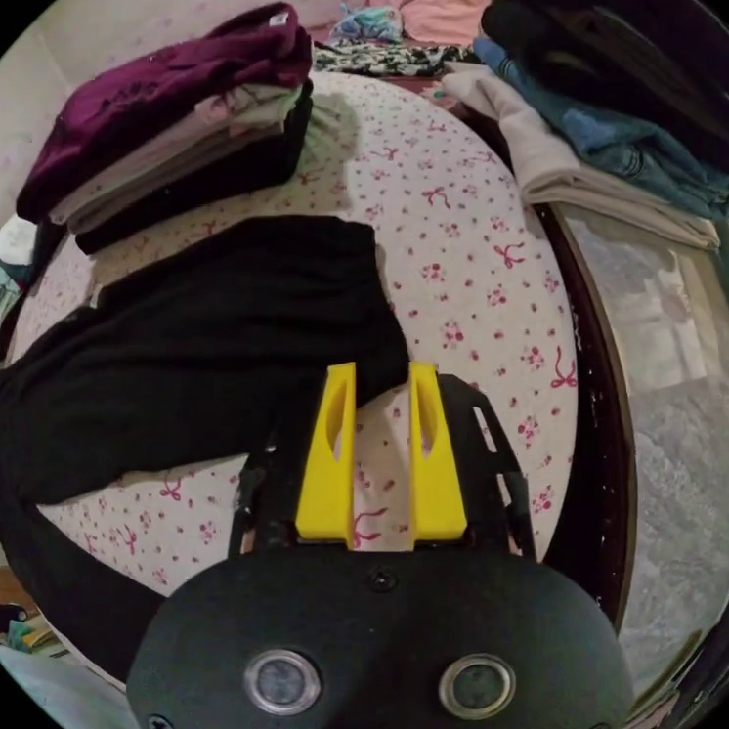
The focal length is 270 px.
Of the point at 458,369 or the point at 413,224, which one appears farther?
the point at 413,224

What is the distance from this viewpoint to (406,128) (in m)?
0.248

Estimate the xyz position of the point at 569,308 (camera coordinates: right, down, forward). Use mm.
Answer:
(158, -44, 173)

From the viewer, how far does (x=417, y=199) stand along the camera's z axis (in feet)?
0.698

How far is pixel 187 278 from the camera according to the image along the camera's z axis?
0.203m

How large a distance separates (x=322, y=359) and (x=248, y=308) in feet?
0.219

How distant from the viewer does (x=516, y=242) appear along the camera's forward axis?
0.631ft

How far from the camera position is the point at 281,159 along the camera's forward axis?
8.43 inches

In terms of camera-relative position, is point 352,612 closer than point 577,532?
Yes

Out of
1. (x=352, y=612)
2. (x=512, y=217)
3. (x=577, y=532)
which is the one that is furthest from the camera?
(x=512, y=217)

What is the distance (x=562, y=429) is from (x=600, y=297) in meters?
0.099

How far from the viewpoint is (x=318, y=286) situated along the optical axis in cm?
18.7

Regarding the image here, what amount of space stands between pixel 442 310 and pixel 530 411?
0.091 m

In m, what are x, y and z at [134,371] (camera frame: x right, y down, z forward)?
(-0.198, 0.005, 0.188)

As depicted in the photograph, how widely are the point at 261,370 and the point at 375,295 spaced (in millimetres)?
93

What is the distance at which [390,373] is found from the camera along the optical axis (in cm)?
16.9

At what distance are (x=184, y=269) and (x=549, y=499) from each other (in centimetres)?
33.6

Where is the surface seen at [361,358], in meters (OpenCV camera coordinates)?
(-0.002, -0.004, 0.173)

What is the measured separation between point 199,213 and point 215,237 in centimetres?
8.3

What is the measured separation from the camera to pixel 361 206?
21.6 cm

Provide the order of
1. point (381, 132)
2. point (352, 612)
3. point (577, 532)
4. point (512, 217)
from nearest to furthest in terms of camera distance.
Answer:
point (352, 612) < point (577, 532) < point (512, 217) < point (381, 132)

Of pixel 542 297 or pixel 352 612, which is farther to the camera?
pixel 542 297

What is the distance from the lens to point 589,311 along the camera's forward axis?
0.524 feet
